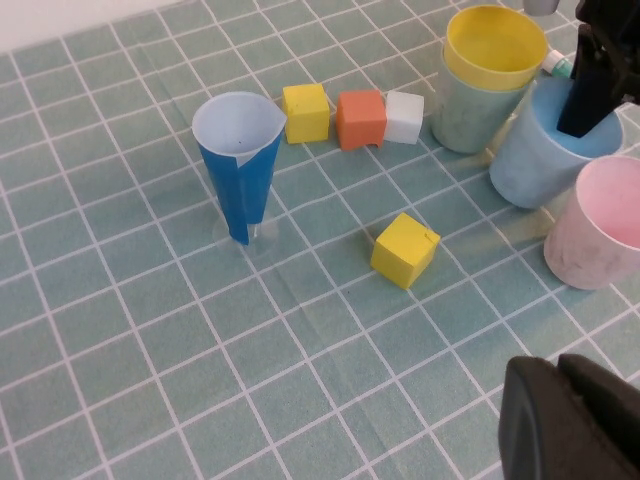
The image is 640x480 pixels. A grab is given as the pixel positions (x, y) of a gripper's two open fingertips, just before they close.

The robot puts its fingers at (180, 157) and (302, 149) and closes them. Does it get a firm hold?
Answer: Yes

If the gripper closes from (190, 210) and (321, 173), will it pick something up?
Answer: No

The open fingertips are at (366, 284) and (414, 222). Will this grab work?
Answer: Yes

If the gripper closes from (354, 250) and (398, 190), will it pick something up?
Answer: No

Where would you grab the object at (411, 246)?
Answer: [[372, 238], [432, 282]]

